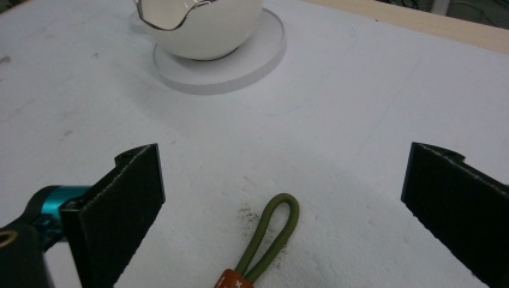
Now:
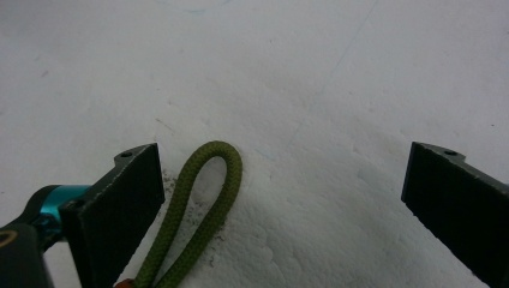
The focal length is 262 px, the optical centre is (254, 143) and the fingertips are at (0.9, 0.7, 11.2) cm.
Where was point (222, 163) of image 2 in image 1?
[287, 207]
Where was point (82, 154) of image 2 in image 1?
[196, 194]
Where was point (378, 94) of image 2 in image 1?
[381, 175]
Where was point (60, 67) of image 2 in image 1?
[183, 140]
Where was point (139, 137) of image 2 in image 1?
[233, 187]
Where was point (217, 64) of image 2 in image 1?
[283, 148]
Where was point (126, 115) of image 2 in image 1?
[225, 173]
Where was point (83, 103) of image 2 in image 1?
[197, 163]
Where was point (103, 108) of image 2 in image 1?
[210, 167]
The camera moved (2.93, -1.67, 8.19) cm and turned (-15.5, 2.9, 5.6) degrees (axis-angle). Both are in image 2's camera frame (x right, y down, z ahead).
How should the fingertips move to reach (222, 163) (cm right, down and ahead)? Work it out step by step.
In image 1: (287, 207)
Lens distortion: small
With the camera's turn undone = (287, 207) rotated by (15.5, -2.9, -5.6) degrees = (275, 132)
Disparity in x = 275 - 222 = 53 px
Pixels from centre = 275 - 254 = 21 px
Depth = (focal length · move right - pixels from centre · move ahead) / disparity = (262 · 2.93 - 21 · 8.19) / 53 = (767.66 - 171.99) / 53 = 595.67 / 53 = 11.2 cm
Right of the camera = (x - centre x) · depth / focal length = (222 - 254) · 11.2 / 262 = -1.4 cm
Down from the camera = (y - centre y) · depth / focal length = (163 - 143) · 11.2 / 262 = 0.9 cm
Offset = (right, down, depth) - fingertips = (-1.4, 0.9, 11.2) - (0.9, 0.7, 11.2) = (-2.3, 0.2, 0.0) cm
Would the fingertips close on that exact spot? maybe
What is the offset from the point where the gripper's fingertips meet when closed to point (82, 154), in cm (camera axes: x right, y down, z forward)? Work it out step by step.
In image 1: (196, 194)
Lens distortion: small
With the camera's turn undone = (196, 194) rotated by (15.5, -2.9, -5.6) degrees = (185, 129)
Disparity in x = 185 - 82 = 103 px
Pixels from centre = 185 - 254 = -69 px
Depth = (focal length · move right - pixels from centre · move ahead) / disparity = (262 · 2.93 - (-69) · 8.19) / 103 = (767.66 - (-565.11)) / 103 = 1332.77 / 103 = 12.9 cm
Right of the camera = (x - centre x) · depth / focal length = (82 - 254) · 12.9 / 262 = -8.5 cm
Down from the camera = (y - centre y) · depth / focal length = (154 - 143) · 12.9 / 262 = 0.5 cm
Offset = (right, down, depth) - fingertips = (-8.5, 0.5, 12.9) - (0.9, 0.7, 11.2) = (-9.4, -0.2, 1.7) cm
Would the fingertips close on that exact spot? no
